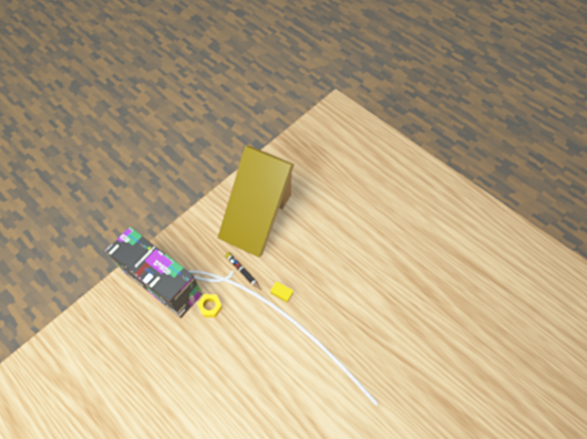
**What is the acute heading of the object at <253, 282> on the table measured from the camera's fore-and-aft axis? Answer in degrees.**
45°

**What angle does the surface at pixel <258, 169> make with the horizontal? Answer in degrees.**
45°

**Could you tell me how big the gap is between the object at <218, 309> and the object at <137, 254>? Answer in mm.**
8 mm

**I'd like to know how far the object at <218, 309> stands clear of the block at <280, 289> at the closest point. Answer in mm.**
78 mm

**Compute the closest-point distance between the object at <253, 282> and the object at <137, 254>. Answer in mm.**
67 mm

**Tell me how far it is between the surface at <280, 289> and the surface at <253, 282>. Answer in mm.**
45 mm

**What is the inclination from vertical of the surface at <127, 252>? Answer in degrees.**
90°

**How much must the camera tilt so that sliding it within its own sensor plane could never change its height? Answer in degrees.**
29°

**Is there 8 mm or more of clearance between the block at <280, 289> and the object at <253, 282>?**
yes

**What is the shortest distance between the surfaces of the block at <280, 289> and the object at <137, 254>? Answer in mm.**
107 mm

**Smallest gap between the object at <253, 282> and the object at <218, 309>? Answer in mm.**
53 mm

